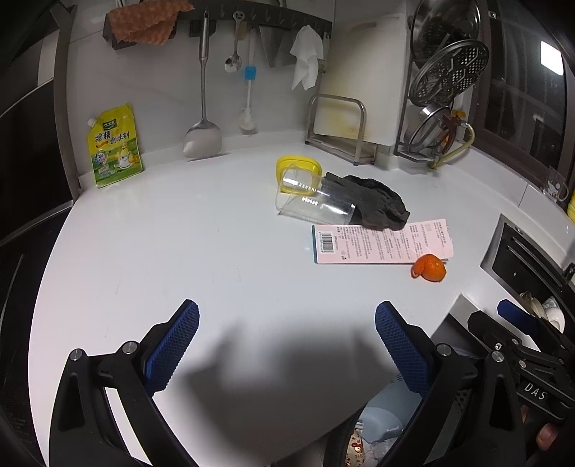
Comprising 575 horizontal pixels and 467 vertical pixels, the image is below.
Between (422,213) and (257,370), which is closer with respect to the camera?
(257,370)

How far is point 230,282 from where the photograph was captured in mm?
202

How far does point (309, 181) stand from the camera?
265mm

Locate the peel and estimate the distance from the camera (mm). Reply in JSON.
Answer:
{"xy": [429, 268], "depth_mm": 208}

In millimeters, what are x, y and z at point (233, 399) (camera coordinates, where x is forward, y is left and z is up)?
(118, 36, -107)

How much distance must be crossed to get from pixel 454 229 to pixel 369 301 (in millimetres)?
268

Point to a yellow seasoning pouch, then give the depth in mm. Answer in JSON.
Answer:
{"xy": [113, 146], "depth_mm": 349}

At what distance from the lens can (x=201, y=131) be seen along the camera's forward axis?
0.417 m

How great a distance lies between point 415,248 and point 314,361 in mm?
183

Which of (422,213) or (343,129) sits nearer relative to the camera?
(422,213)

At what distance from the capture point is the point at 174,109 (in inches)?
15.90

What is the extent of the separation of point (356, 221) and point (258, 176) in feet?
0.742

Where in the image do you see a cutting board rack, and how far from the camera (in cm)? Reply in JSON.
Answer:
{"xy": [360, 133], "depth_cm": 46.0}

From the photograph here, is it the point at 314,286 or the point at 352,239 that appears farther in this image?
the point at 352,239

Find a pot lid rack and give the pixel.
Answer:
(403, 114)

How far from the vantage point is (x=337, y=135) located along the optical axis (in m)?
0.535

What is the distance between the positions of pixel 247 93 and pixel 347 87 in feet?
0.853

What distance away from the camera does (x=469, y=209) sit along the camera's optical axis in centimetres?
40.6

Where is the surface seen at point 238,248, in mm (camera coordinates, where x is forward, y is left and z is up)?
(241, 55, -9)

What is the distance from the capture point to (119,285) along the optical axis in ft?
0.586

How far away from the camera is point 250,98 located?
19.22 inches
